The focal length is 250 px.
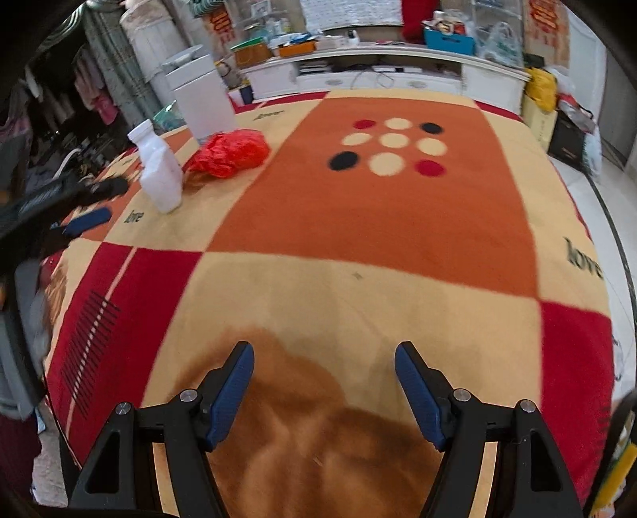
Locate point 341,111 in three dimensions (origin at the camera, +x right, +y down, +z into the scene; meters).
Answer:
(0.030, -0.244, 0.287)

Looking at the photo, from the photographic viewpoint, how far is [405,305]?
134 millimetres

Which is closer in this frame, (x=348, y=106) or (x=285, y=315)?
(x=285, y=315)

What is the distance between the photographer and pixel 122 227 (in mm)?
273

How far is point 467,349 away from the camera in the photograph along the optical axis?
114mm

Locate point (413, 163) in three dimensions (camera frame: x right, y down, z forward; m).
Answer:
(0.086, -0.110, 0.196)

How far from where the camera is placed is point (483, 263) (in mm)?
135

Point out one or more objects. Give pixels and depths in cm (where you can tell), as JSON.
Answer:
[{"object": "long white cabinet", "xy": [378, 76], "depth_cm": 107.1}, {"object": "bottle", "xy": [159, 175], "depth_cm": 20.3}, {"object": "tiled floor", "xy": [597, 187]}]

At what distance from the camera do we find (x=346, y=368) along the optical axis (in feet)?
0.407

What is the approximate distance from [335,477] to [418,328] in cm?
9.2

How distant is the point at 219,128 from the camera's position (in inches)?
9.65

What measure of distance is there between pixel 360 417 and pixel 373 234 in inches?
4.53

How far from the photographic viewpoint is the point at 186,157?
13.08 inches

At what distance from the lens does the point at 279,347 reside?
0.451ft

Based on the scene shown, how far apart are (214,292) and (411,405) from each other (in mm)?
147

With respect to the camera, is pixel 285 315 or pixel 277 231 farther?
pixel 277 231

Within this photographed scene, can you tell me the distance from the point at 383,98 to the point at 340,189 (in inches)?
9.98

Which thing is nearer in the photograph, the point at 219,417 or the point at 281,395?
the point at 219,417
